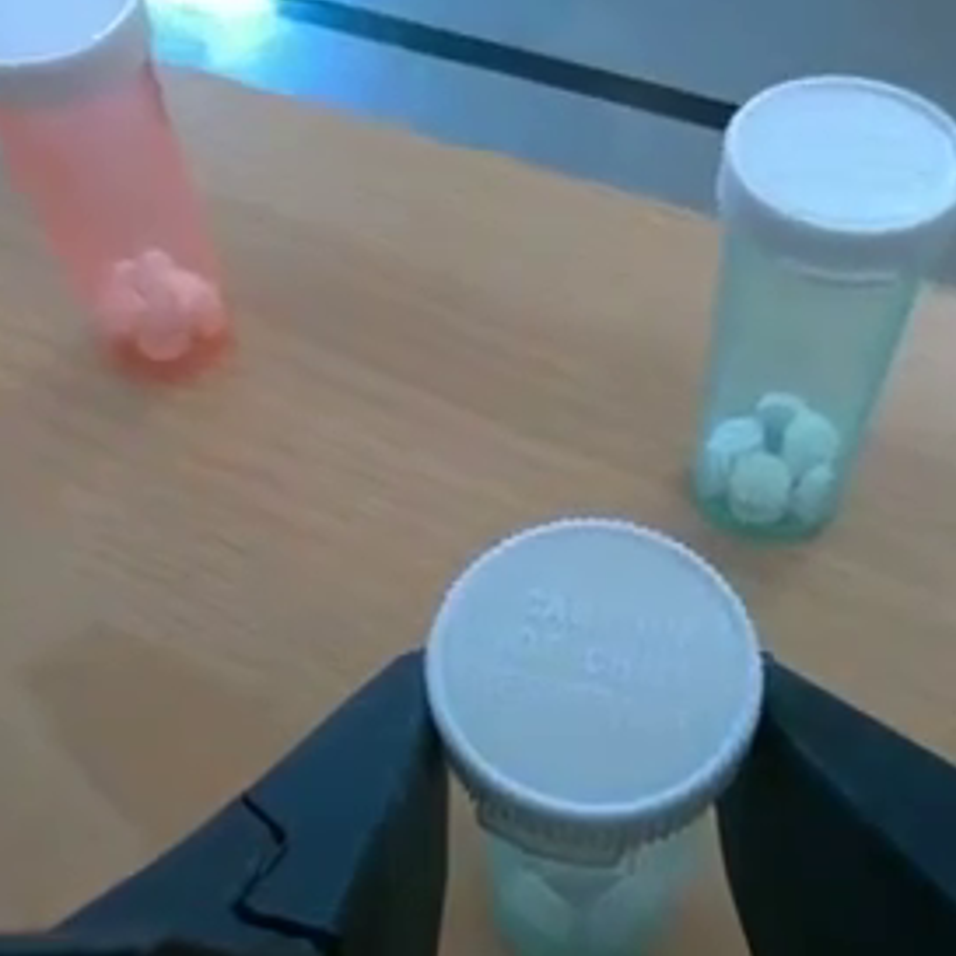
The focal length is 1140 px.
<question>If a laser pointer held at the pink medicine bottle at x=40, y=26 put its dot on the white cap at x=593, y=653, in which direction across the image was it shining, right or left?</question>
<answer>right</answer>
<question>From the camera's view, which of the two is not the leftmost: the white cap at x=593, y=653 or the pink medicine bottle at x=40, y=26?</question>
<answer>the white cap</answer>
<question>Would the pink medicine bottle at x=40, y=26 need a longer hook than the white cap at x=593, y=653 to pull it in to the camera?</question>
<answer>yes</answer>
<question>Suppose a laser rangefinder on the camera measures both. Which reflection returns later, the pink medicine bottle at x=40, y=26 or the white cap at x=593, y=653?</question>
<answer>the pink medicine bottle</answer>
